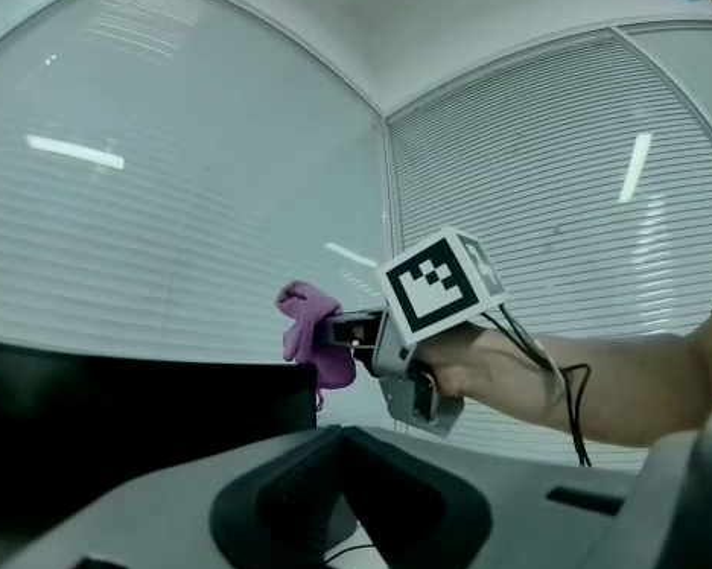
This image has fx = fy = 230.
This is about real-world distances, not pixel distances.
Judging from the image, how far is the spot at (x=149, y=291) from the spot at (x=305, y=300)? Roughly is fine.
10 inches
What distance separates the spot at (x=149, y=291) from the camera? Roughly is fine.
11 inches
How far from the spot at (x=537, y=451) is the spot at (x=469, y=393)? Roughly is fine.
24 inches
